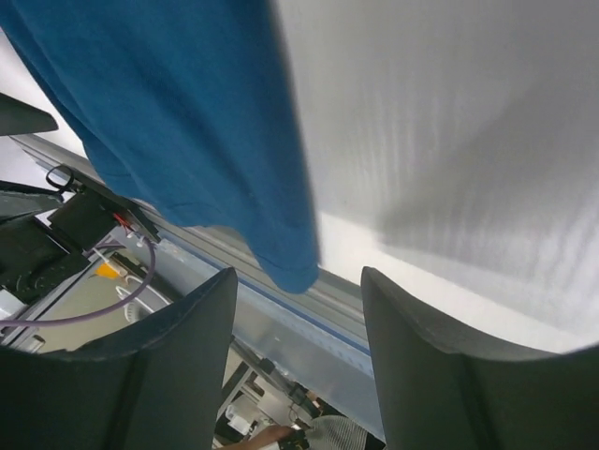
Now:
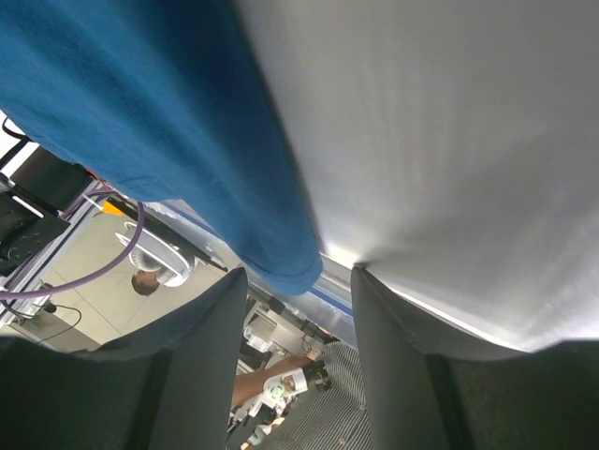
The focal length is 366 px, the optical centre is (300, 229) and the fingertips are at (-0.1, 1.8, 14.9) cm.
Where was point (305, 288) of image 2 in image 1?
[306, 285]
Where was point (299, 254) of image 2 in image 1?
[304, 249]
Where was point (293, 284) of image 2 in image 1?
[297, 278]
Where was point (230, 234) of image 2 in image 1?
[254, 239]
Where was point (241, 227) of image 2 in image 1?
[262, 230]
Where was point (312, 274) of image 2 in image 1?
[311, 273]
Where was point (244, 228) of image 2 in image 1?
[265, 231]
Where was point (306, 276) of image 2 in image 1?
[307, 272]
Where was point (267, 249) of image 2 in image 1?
[280, 245]
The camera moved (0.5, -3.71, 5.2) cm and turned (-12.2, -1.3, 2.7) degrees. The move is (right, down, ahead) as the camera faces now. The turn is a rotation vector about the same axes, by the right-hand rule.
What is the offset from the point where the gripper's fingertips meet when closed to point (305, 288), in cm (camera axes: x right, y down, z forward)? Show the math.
Match in image 1: (306, 285)
Lens distortion: small
Corrected for the turn = (306, 285) rotated by (12.2, 1.3, -2.7) degrees = (315, 206)
Parallax in y = 206 - 288 = -82 px
Pixels from centre = 206 - 229 = -23 px
Depth = (focal length · move down - pixels from centre · move ahead) / parallax = (366 · (-3.71) - (-23) · 5.2) / (-82) = (-1357.86 - (-119.6)) / (-82) = -1238.26 / (-82) = 15.1 cm
Right of the camera = (x - centre x) · depth / focal length = (305 - 300) · 15.1 / 366 = 0.2 cm
Down from the camera = (y - centre y) · depth / focal length = (288 - 229) · 15.1 / 366 = 2.4 cm
Offset = (right, down, depth) - fingertips = (0.2, 2.4, 15.1) - (-0.1, 1.8, 14.9) = (0.3, 0.6, 0.2) cm
Is that point where the fingertips would close? yes
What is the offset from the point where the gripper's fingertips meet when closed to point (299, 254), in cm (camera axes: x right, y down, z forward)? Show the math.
Match in image 1: (304, 249)
Lens distortion: small
Corrected for the turn = (304, 249) rotated by (12.2, 1.3, -2.7) degrees = (312, 170)
Parallax in y = 170 - 254 = -84 px
Pixels from centre = 170 - 229 = -59 px
Depth = (focal length · move down - pixels from centre · move ahead) / parallax = (366 · (-3.71) - (-59) · 5.2) / (-84) = (-1357.86 - (-306.8)) / (-84) = -1051.06 / (-84) = 12.5 cm
Right of the camera = (x - centre x) · depth / focal length = (299 - 300) · 12.5 / 366 = 0.0 cm
Down from the camera = (y - centre y) · depth / focal length = (254 - 229) · 12.5 / 366 = 0.9 cm
Offset = (right, down, depth) - fingertips = (0.0, 0.9, 12.5) - (-0.1, 1.8, 14.9) = (0.1, -0.9, -2.4) cm
Is that point where the fingertips would close? no
